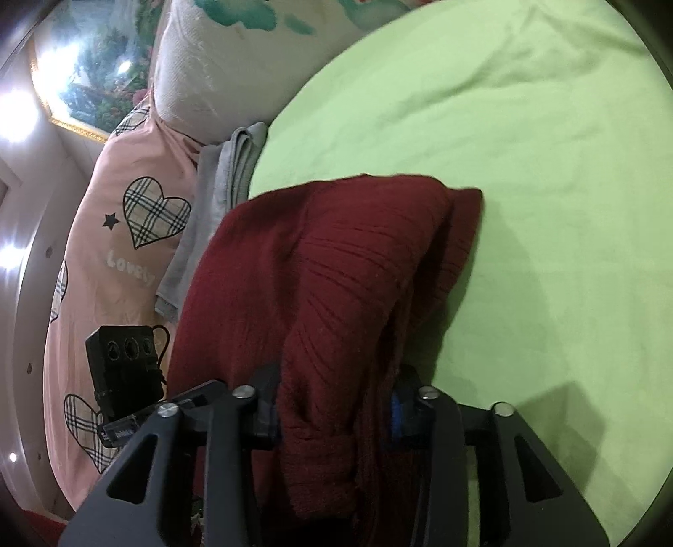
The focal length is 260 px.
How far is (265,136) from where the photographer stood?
0.491m

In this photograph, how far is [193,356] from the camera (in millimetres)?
156

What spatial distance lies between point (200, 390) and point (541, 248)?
21.8cm

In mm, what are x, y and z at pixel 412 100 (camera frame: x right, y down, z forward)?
(70, -161, 187)

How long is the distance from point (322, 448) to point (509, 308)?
4.12 inches

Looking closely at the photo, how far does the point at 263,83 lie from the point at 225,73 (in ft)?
0.279

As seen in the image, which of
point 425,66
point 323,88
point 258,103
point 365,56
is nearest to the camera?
point 425,66

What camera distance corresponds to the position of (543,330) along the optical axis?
0.288 ft

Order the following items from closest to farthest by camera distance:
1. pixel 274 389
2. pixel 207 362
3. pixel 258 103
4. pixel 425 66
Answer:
pixel 274 389, pixel 207 362, pixel 425 66, pixel 258 103

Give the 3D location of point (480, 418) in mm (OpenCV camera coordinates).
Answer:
(50, 47, 68)

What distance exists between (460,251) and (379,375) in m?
0.077

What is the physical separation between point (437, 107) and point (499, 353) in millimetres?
189

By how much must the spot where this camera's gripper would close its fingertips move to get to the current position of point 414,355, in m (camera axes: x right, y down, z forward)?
(0.045, 0.008, 0.010)

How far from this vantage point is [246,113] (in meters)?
0.471

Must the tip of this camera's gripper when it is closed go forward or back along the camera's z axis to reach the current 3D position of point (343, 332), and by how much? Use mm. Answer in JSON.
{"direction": "back", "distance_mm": 36}

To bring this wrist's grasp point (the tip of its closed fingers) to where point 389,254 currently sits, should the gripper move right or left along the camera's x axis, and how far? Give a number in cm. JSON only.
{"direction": "right", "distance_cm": 2.1}

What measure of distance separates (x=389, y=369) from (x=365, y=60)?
362 millimetres

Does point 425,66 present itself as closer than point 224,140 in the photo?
Yes

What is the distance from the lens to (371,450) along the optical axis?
83 millimetres

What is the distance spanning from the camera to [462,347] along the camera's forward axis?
11.9 cm

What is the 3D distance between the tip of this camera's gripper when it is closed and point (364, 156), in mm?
180

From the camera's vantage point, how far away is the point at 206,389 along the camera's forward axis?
145mm

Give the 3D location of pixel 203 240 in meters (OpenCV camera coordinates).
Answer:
(-0.299, -0.087, 0.535)

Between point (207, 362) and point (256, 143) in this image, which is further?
point (256, 143)

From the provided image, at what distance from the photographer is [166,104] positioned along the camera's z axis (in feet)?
1.485

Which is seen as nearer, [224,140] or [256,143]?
[256,143]

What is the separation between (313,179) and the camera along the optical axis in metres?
0.290
